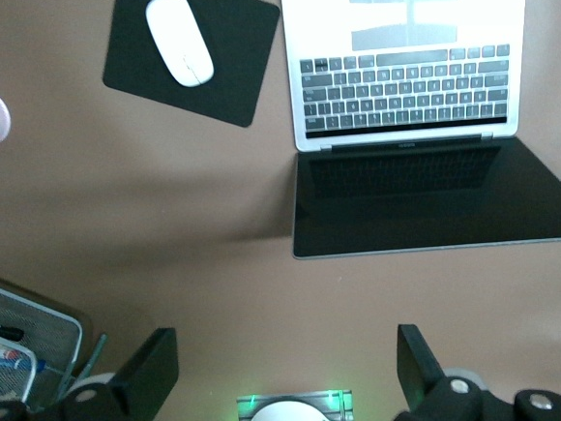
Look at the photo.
Q1. Left or right: which way must the jaws travel to line up with the white mouse at <170, 19>?
A1. left

Q2. To get my fingers lined up with the silver laptop at <404, 57>, which way and how far do I move sideways in centimetres? Leave out the unit. Use signs: + is right.
A2. 12.9

Q3. If we only count the gripper's forward direction, how far is the silver laptop at <404, 57> from the fingertips in centimetres? Leave out the unit.
A3. 33.9

Q4. Teleop check — nudging the hand 48 centimeters forward, would it still be short of the white mouse at <170, 19>?
A4. no

